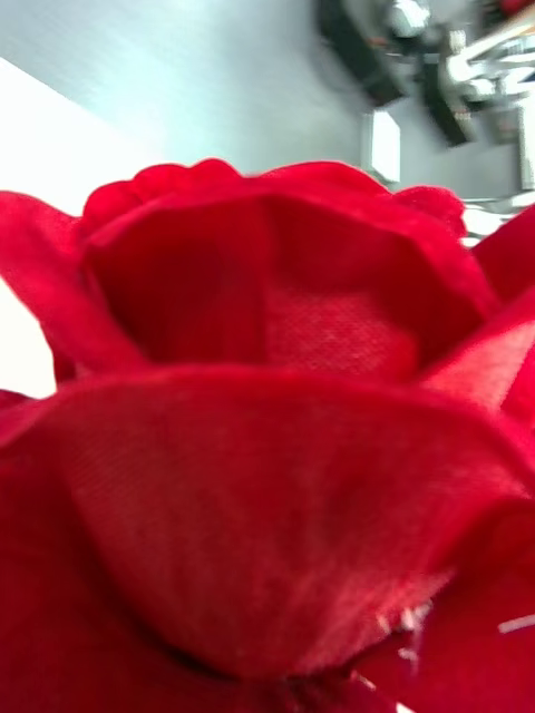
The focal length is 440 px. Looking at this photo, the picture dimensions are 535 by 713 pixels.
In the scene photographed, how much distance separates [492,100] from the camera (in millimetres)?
3462

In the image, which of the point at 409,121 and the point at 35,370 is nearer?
the point at 35,370

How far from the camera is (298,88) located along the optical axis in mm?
1982

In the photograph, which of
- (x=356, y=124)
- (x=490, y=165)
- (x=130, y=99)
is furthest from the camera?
(x=490, y=165)

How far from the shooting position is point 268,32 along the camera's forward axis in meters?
1.85

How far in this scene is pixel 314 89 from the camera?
2.08m

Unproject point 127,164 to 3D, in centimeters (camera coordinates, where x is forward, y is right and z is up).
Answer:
(42.0, -13.3, 18.6)

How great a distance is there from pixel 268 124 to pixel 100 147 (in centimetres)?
162.1

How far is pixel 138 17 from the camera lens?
4.529 feet

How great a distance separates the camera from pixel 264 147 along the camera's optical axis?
5.855 feet

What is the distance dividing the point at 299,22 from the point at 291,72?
29.8 centimetres

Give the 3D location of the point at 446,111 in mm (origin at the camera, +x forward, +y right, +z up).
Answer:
(3116, 1303, 1766)

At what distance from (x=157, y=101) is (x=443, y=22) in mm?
2730

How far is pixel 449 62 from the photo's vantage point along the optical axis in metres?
3.07

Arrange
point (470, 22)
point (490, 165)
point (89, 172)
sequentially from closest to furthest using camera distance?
1. point (89, 172)
2. point (470, 22)
3. point (490, 165)

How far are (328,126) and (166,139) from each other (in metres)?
1.05

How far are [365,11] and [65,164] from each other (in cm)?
241.8

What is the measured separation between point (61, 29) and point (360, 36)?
152.6 centimetres

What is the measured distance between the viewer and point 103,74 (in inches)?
50.42

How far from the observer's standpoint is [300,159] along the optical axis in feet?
6.43

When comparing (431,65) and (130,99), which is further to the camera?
(431,65)

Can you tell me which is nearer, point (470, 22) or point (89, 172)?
point (89, 172)

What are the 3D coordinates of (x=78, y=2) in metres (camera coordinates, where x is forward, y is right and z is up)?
(1.236, -0.533, 1.014)
